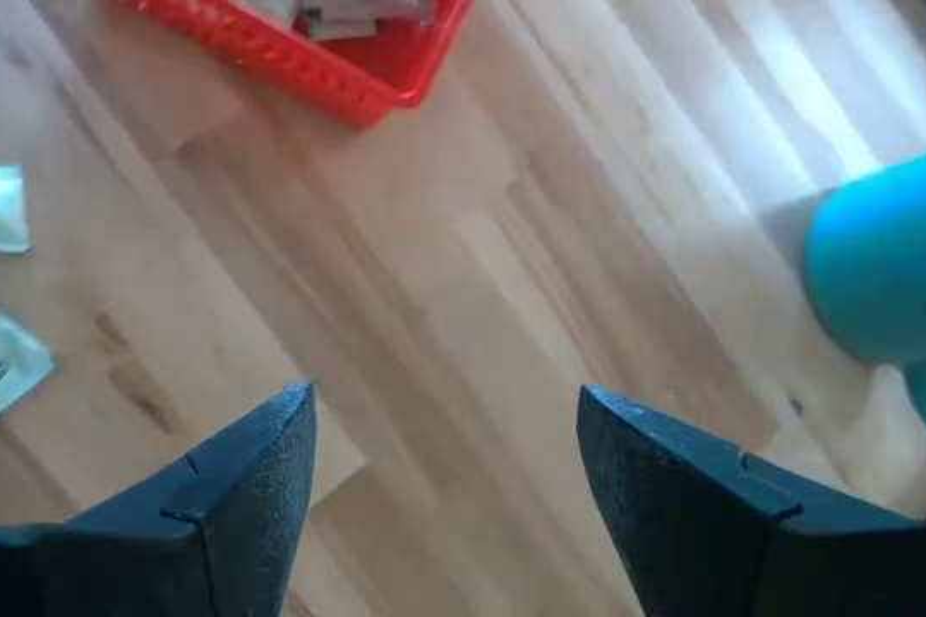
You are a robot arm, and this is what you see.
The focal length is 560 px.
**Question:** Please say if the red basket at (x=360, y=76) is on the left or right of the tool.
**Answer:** Left

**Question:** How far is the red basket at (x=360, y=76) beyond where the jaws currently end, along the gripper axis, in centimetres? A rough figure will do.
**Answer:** 9 centimetres

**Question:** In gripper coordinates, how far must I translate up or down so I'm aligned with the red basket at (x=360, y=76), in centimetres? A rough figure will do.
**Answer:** Up by 6 centimetres

